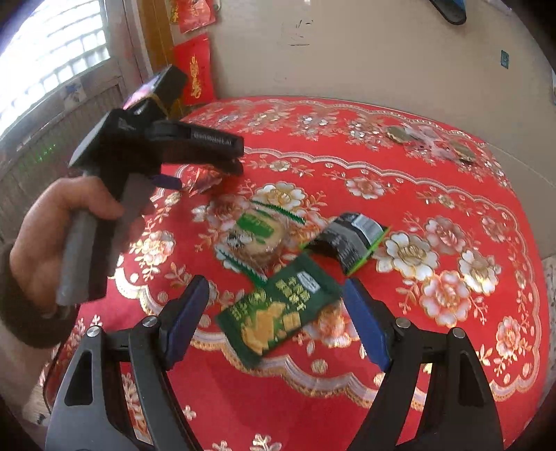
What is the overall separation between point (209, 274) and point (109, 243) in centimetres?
9.6

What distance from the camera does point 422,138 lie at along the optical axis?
0.301 meters

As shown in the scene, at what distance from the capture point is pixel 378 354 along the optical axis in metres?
0.064

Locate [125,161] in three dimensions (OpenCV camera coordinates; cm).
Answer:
(-9.7, -4.2, 10.9)

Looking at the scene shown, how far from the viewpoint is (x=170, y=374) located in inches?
4.98

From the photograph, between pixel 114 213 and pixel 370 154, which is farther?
pixel 370 154

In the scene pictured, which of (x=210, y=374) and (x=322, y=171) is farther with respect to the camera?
(x=322, y=171)

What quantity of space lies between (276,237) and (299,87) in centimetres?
50.8

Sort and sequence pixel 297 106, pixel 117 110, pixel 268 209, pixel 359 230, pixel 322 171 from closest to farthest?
pixel 117 110 → pixel 359 230 → pixel 268 209 → pixel 322 171 → pixel 297 106

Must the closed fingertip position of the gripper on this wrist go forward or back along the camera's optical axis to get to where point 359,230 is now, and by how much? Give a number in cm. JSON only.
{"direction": "forward", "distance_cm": 3.4}

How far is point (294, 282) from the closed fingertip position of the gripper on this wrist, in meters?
0.036

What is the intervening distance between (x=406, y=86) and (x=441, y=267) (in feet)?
1.523

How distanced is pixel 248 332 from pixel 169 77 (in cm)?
21.8

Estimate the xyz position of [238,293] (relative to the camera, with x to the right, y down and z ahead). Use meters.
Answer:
(-0.031, 0.056, 0.172)

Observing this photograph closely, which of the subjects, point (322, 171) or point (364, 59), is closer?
point (322, 171)

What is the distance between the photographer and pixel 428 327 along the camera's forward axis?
12.7 cm

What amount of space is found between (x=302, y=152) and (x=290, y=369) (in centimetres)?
27.7

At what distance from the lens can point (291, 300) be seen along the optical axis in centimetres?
15.3

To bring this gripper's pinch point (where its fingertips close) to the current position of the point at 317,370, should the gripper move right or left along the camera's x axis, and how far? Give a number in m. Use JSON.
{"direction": "right", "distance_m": 0.028}

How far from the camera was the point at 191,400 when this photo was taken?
0.370ft

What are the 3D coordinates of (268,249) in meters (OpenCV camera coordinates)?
(-0.006, 0.019, 0.178)

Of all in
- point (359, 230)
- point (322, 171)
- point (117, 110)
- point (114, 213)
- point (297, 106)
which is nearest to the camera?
point (117, 110)

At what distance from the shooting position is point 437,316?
0.428 ft

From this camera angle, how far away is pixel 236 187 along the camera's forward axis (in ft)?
0.869

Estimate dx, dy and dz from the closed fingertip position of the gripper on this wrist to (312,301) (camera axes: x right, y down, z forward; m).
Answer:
(0.027, 0.020, 0.022)

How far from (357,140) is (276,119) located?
0.177 m

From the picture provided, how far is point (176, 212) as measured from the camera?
0.247 m
